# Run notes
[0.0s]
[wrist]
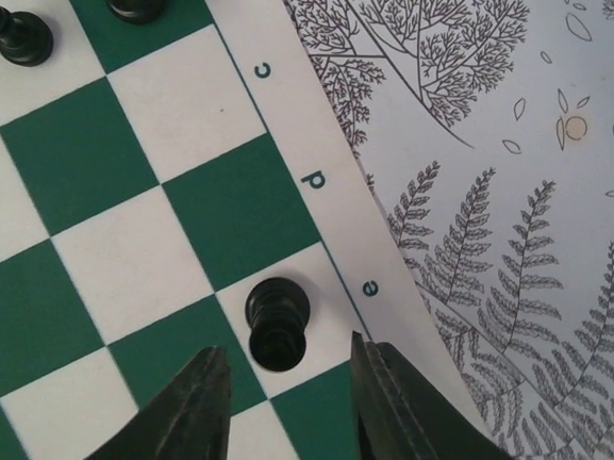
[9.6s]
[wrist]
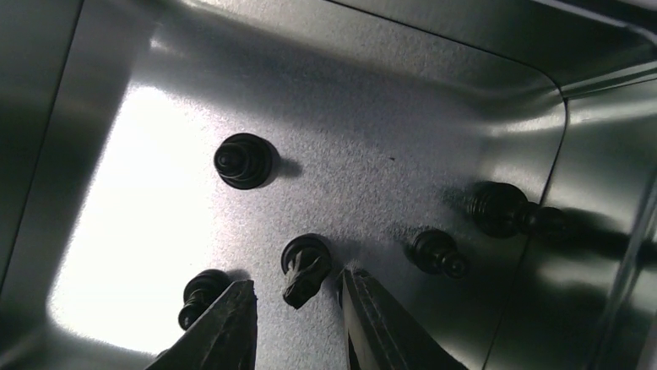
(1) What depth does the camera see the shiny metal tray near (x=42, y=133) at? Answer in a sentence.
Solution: Looking through the camera, the shiny metal tray near (x=42, y=133) is about 0.130 m away.
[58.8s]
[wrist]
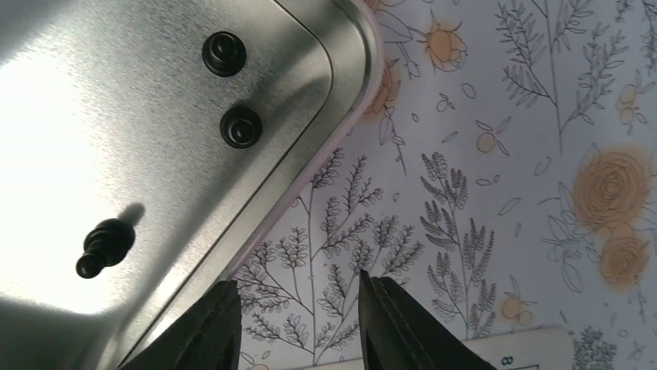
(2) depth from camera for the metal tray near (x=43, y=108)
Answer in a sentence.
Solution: In camera coordinates, the metal tray near (x=43, y=108) has a depth of 0.130 m.
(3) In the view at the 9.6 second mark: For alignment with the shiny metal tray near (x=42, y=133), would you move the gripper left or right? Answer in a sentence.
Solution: Horizontally, the shiny metal tray near (x=42, y=133) is offset from the gripper to the left.
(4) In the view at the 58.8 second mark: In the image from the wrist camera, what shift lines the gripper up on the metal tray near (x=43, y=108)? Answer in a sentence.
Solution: The planar move that aligns the end effector with the metal tray near (x=43, y=108) is 0.096 m to the left and 0.036 m up.
